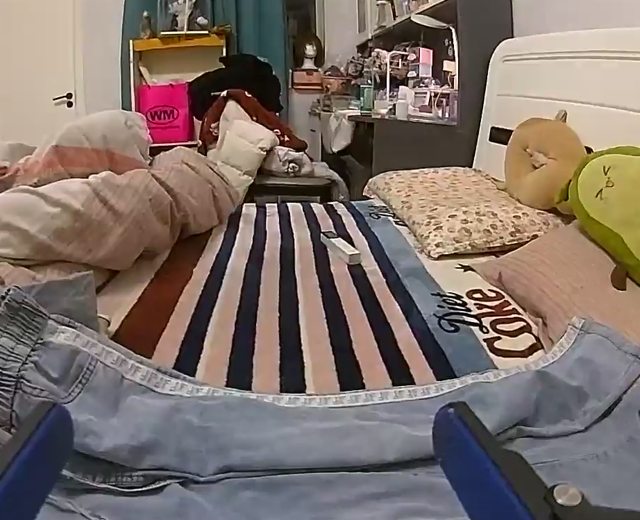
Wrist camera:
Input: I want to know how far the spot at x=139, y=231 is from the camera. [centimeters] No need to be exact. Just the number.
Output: 73
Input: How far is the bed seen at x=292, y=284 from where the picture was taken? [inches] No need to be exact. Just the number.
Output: 31
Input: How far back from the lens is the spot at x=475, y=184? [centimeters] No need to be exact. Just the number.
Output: 130
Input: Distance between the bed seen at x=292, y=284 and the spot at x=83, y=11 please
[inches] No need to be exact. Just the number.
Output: 114
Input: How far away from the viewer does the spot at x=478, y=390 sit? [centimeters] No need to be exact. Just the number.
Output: 47
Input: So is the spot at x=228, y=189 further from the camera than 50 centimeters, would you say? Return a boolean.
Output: true
